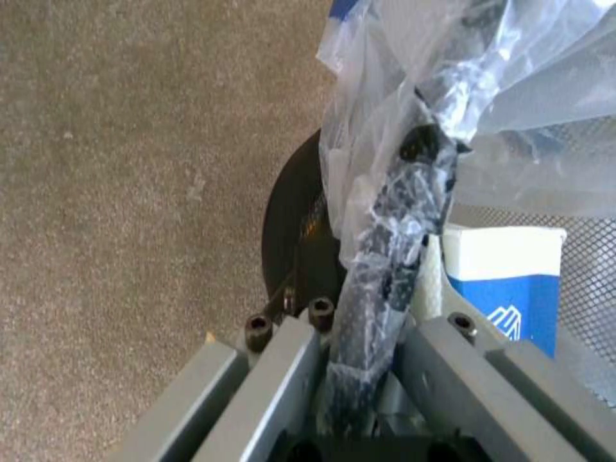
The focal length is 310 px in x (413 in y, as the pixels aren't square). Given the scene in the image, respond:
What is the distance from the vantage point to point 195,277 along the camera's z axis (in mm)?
289

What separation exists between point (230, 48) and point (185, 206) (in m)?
0.133

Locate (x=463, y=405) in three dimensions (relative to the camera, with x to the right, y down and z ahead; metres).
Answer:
(0.037, 0.030, 0.072)

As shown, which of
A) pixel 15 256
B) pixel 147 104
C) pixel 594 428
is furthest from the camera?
pixel 147 104

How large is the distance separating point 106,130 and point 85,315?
0.388 ft

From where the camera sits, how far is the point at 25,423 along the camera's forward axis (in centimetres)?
23.2

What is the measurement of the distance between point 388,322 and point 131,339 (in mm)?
252

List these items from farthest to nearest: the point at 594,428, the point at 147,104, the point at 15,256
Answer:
the point at 147,104, the point at 15,256, the point at 594,428

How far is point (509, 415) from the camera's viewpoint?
0.064 m

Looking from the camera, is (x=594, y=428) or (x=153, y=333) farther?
(x=153, y=333)

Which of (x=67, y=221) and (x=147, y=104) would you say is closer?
(x=67, y=221)

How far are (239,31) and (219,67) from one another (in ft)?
0.132

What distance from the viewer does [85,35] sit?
10.55 inches

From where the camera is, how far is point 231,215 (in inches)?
12.10

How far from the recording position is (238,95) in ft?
1.049

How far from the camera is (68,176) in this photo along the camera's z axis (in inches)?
10.02

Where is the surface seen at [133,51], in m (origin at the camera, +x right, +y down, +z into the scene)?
(-0.158, -0.126, 0.282)

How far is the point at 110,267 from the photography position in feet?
0.858

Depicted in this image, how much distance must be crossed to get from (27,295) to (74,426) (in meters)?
0.085

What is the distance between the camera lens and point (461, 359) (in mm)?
76

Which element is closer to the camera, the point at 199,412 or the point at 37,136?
the point at 199,412

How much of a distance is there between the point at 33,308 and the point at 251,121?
219mm

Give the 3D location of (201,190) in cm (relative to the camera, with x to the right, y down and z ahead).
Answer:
(-10.0, -3.1, 29.7)
